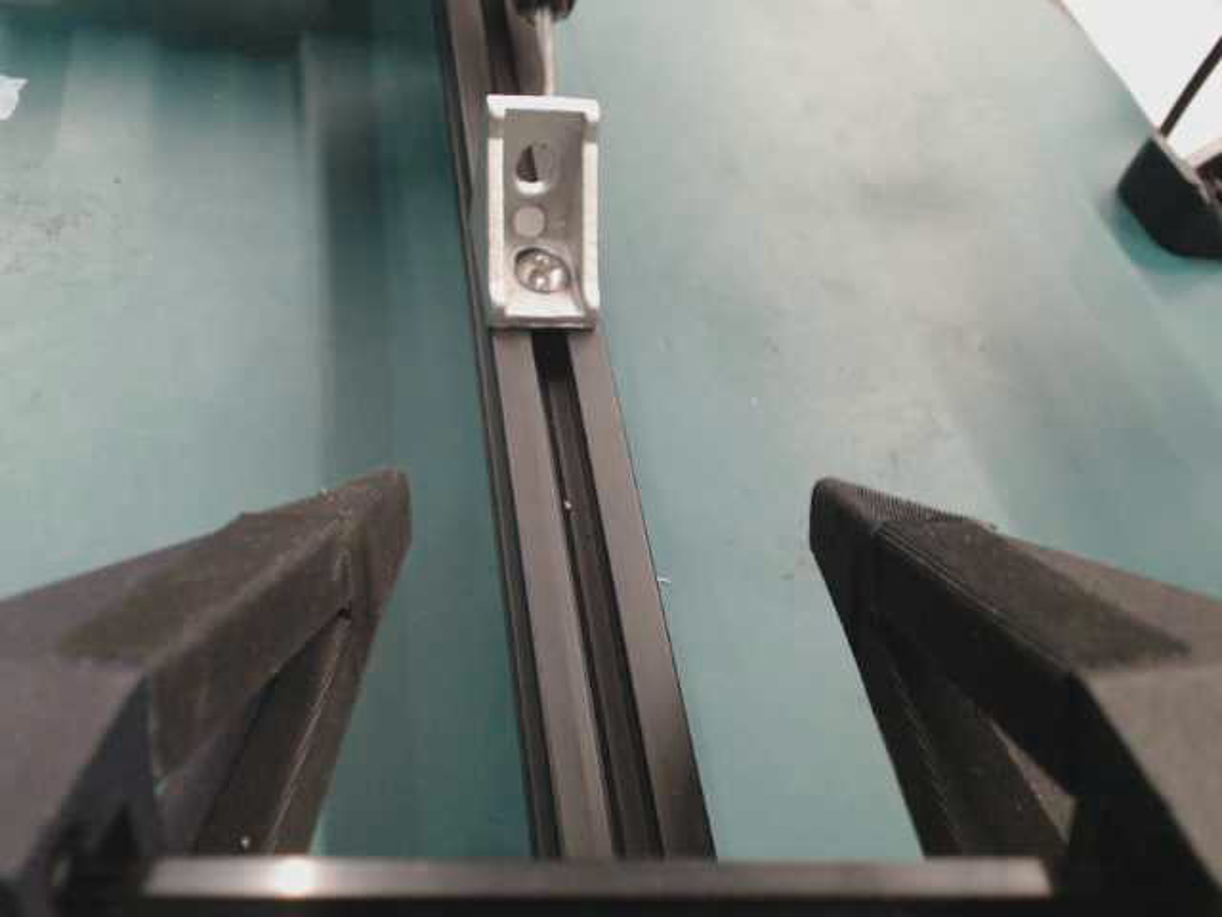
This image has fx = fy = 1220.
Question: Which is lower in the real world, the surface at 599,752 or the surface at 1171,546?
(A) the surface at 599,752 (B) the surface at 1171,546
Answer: B

